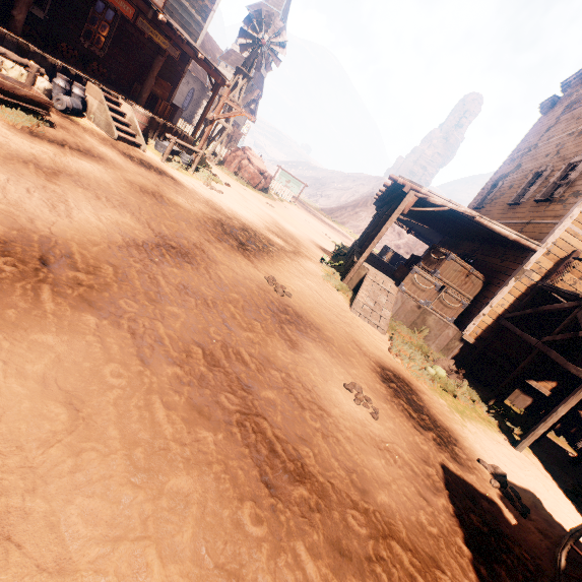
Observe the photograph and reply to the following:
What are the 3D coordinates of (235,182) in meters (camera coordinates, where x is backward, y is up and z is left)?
(-18.33, 6.22, 3.22)

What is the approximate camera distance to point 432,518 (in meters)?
3.25

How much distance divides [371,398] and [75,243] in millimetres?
4273

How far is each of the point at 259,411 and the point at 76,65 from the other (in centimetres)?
1268

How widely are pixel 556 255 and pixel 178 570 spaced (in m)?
11.3

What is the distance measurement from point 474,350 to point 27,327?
426 inches

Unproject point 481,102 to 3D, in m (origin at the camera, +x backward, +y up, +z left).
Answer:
(-79.92, 46.40, -46.69)

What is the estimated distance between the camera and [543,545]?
4099 millimetres

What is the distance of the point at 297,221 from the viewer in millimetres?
19904

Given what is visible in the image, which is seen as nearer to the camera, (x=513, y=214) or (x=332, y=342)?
(x=332, y=342)

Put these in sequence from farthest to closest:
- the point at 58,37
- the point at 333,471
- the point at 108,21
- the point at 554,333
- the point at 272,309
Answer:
the point at 108,21 > the point at 58,37 > the point at 554,333 > the point at 272,309 > the point at 333,471

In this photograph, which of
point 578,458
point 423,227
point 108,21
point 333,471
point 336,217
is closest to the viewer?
point 333,471

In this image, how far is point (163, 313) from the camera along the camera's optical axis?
3.45 m

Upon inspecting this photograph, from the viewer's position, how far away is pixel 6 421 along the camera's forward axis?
1737 mm

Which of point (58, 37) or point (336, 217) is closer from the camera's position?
point (58, 37)

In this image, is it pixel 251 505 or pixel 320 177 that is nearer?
pixel 251 505

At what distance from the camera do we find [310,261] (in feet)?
36.5

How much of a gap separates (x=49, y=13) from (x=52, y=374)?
1244 cm

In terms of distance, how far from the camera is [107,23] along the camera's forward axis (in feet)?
34.8

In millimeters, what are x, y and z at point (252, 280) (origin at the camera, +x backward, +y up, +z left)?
(-6006, 194, 725)

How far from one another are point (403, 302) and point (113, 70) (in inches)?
517

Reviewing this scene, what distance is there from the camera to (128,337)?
282 centimetres

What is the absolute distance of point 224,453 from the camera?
7.96ft
